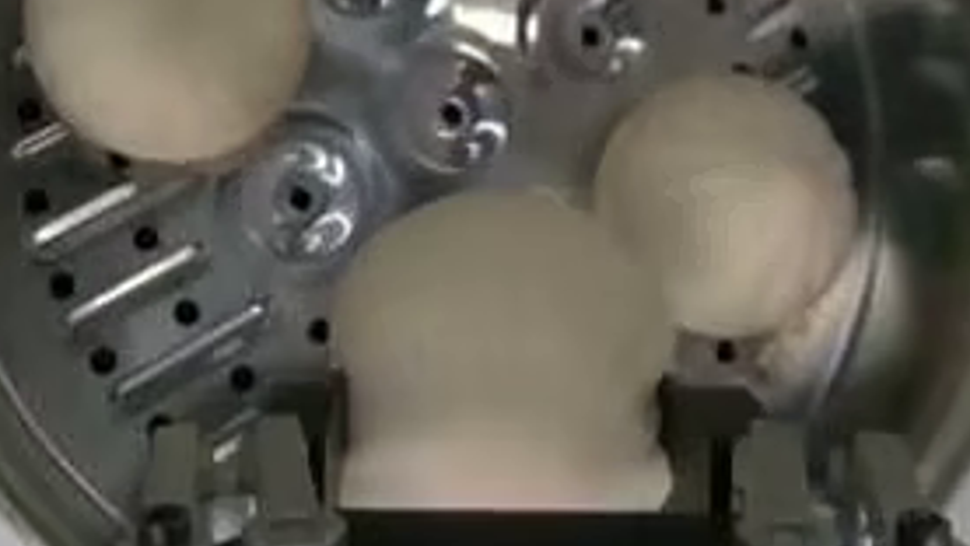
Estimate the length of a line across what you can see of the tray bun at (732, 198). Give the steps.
Physical size ≈ 7.1 cm
Edge pixels: (659, 92), (808, 308)
Apparent size = √((808 − 659)² + (308 − 92)²) = 262 px
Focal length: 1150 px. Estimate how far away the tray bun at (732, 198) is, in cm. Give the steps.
Distance from the camera = focal length × physical size / apparent size = 1150 × 7.1 / 262 = 31.2 cm
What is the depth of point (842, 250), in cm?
31.3
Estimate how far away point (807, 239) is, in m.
0.30
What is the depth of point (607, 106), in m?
0.34
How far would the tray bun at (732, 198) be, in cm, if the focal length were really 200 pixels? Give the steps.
Distance from the camera = focal length × physical size / apparent size = 200 × 7.1 / 262 = 5.4 cm
